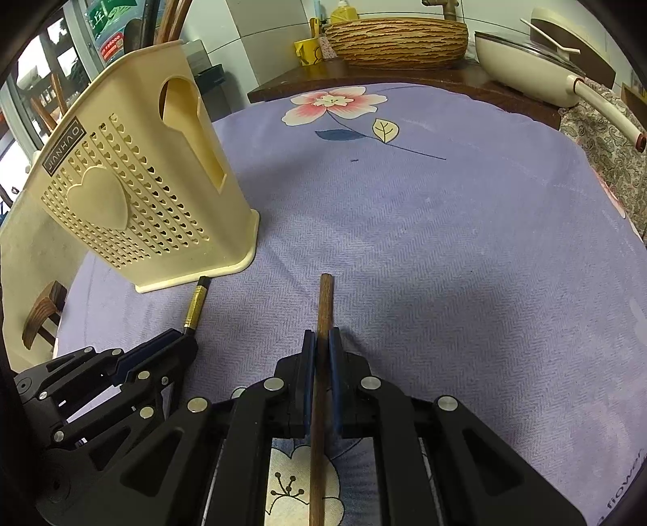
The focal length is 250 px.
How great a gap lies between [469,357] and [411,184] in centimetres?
13.4

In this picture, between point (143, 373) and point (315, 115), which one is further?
point (315, 115)

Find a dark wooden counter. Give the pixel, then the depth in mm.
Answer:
(307, 79), 482 mm

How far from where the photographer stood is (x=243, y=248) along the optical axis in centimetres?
16.6

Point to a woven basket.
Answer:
[396,41]

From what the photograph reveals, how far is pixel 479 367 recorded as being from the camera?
0.099m

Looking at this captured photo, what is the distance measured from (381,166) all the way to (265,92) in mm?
561

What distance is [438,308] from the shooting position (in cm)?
12.2

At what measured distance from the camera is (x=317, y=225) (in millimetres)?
175

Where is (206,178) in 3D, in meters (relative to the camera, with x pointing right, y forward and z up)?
(-0.065, 0.119, 0.052)

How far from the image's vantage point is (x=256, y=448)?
49 mm

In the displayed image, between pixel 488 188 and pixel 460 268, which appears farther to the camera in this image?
pixel 488 188

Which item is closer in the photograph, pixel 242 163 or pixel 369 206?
pixel 369 206

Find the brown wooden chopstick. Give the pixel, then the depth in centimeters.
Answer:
(324, 308), 13.6 centimeters

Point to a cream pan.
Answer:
[526,57]

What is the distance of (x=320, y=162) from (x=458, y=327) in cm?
18.6

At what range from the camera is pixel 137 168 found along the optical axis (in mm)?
90

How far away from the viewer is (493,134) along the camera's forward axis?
0.195m

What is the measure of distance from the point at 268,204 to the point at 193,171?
96 mm

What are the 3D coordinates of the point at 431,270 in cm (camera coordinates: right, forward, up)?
(6.3, 13.5, 0.1)

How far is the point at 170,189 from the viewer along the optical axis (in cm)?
10.7
